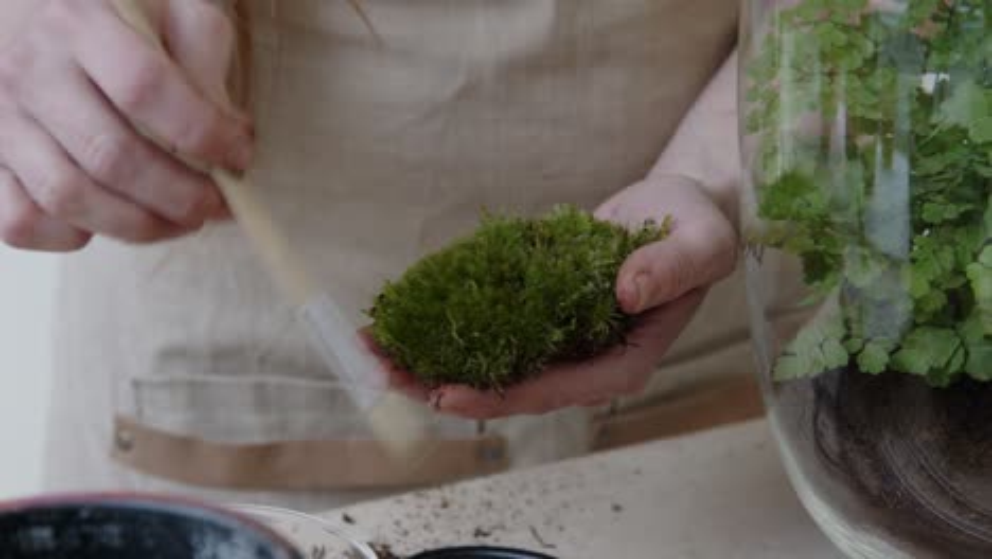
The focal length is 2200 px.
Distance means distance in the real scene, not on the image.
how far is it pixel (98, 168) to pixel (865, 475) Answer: 36.0 cm
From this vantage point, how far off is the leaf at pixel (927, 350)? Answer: 87.9 cm
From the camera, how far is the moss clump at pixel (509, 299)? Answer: 97.2 cm
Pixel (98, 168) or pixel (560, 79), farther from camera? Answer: Pixel (560, 79)
